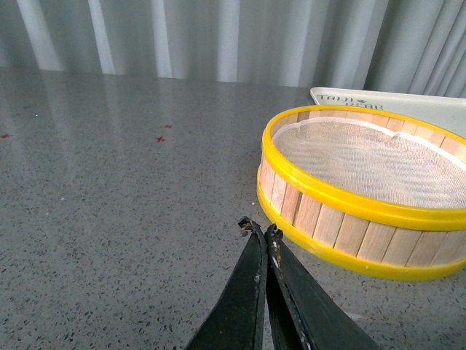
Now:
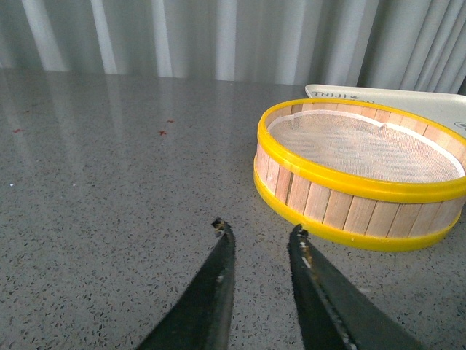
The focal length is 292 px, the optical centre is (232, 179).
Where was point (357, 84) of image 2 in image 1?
[364, 86]
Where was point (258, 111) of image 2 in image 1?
[262, 116]
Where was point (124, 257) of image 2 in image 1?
[112, 287]
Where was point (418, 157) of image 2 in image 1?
[434, 170]
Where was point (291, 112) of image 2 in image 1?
[297, 120]
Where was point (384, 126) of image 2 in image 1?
[397, 136]
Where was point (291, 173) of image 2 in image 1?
[299, 192]
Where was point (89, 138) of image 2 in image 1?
[81, 144]
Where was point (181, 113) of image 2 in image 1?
[180, 117]
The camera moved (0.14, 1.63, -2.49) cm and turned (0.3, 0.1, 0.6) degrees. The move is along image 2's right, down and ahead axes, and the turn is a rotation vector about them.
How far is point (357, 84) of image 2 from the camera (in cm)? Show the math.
Match in image 1: (364, 86)
Lens distortion: small
Without the rotation = (364, 86) rotated by (-0.3, -0.1, -0.6) degrees = (362, 86)
Parallax in x = 362 - 357 = 5 px, too small to triangulate
Depth by eye ≈ 74.3 cm
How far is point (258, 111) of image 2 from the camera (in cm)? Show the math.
Match in image 1: (262, 116)
Lens distortion: small
Without the rotation = (262, 116) rotated by (-0.3, -0.1, -0.6) degrees = (261, 117)
Parallax in y = 117 - 111 = 6 px, too small to triangulate
Depth by eye ≈ 54.7 cm
